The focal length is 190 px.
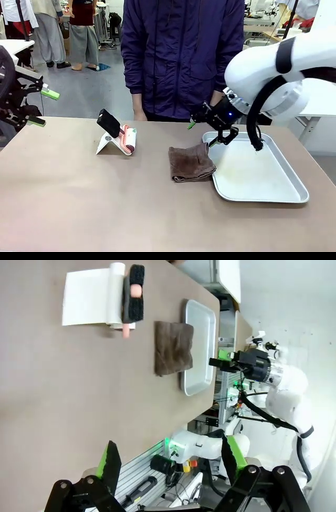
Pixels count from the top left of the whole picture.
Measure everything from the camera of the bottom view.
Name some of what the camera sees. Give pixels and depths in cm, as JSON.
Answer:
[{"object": "cloth", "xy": [173, 347], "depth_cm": 56.2}, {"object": "tray", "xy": [201, 344], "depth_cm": 79.7}, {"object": "table", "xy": [58, 397], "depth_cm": 30.1}]

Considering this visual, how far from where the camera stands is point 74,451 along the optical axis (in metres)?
0.345

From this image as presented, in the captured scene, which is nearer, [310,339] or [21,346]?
[21,346]

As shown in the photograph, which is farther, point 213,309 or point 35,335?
point 213,309

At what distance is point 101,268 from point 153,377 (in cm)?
32.9

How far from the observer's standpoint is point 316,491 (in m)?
2.798

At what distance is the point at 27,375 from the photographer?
9.58 inches

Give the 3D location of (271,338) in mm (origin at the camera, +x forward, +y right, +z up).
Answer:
(3138, 1881, 1081)

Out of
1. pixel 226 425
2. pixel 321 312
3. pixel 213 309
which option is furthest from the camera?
pixel 321 312

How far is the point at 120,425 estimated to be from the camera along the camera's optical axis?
0.457m

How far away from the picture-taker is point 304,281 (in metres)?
2.216

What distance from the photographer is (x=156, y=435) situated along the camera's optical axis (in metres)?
0.610

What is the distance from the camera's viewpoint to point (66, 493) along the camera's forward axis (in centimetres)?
8.0

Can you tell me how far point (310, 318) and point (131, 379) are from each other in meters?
3.667

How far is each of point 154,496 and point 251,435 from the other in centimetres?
335.3

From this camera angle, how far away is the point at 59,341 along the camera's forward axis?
0.284m

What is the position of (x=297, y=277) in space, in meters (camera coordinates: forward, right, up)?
(2.209, 2.092, 1.965)

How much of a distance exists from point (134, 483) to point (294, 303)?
374.0 cm
